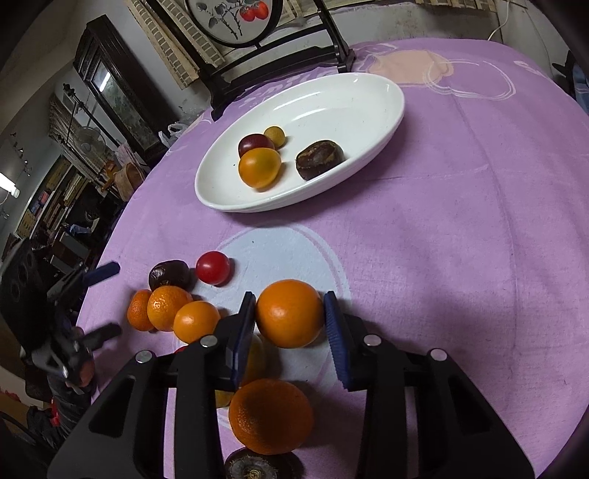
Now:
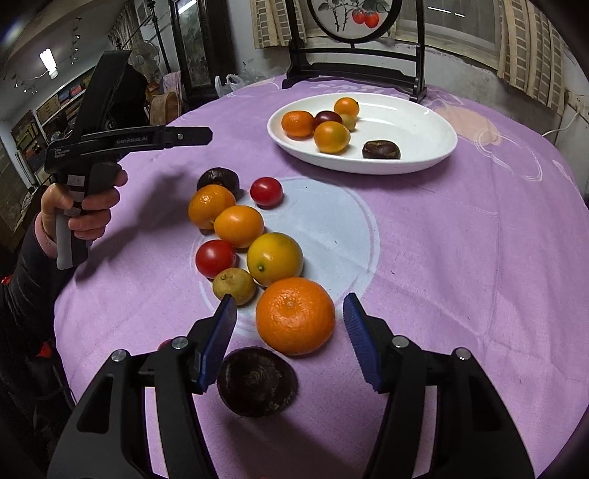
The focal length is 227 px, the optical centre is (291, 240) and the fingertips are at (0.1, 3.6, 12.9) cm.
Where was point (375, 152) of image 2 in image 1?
[310, 166]
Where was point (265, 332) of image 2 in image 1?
[243, 439]
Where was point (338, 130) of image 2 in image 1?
[261, 157]
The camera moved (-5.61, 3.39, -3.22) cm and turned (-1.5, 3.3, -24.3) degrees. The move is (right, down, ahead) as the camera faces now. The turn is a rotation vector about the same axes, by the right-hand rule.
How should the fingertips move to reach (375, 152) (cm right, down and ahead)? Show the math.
Same point in image 1: (310, 166)
Lens distortion: too large to triangulate
Depth ≈ 20.5 cm
Right of the camera ≈ 8.4 cm
Down from the camera ≈ -8.8 cm
From the fingertips = (right, down, depth) - fingertips = (8.4, -8.8, 20.5) - (0.1, 3.6, 12.9) = (8.3, -12.4, 7.6) cm
Between the fingers? no
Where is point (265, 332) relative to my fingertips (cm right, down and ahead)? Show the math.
Same point in image 1: (243, 439)
Lens distortion: too large to triangulate
Depth ≈ 11.5 cm
Right of the camera ≈ -1.4 cm
Down from the camera ≈ 5.0 cm
From the fingertips = (right, down, depth) - fingertips = (-1.4, 5.0, 11.5) - (0.1, 3.6, 12.9) = (-1.5, 1.4, -1.4) cm
Between the fingers? yes
